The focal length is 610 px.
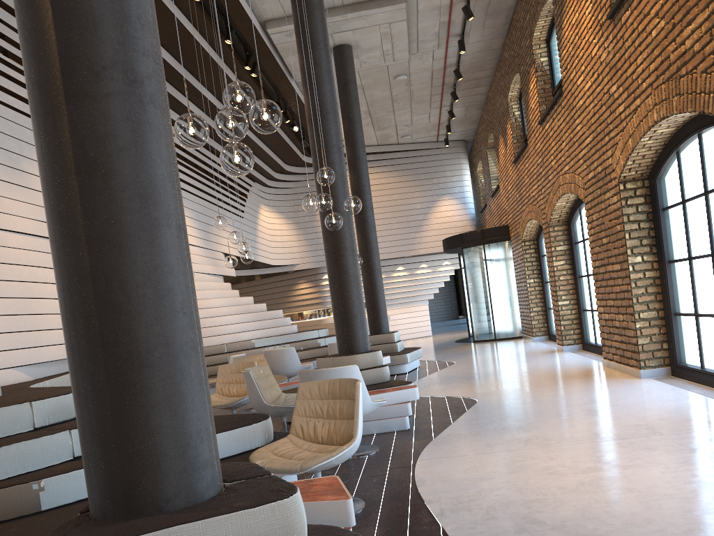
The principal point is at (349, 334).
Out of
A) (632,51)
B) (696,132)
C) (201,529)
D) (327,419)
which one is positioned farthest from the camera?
(632,51)

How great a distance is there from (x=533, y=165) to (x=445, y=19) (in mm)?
3034

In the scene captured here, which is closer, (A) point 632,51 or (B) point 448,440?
(B) point 448,440

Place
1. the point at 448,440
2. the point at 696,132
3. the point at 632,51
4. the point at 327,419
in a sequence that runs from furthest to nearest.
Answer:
the point at 632,51 > the point at 696,132 > the point at 448,440 > the point at 327,419

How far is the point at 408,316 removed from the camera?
21021 millimetres

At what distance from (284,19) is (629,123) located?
20.7 feet

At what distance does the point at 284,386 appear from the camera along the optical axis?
25.5ft

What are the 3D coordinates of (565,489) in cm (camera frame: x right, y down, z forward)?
(124, 89, 353)

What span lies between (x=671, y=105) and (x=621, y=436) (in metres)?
2.90

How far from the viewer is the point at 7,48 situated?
7.05 metres

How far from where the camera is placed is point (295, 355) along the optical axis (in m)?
9.80

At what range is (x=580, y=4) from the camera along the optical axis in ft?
24.2

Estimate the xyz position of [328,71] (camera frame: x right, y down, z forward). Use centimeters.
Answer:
(-24, -294, 688)

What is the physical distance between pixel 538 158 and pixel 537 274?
3.33 meters

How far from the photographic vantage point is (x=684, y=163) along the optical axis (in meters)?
6.01

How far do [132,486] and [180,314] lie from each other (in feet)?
1.57

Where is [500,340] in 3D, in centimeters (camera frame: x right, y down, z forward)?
(369, 16, 1501)

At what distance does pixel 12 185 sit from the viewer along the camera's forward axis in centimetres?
669

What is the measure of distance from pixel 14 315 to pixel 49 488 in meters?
4.15

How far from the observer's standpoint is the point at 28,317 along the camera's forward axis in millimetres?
6674

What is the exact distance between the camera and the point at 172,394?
1.67m

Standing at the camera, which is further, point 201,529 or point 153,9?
point 153,9

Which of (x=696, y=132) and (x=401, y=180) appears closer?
(x=696, y=132)
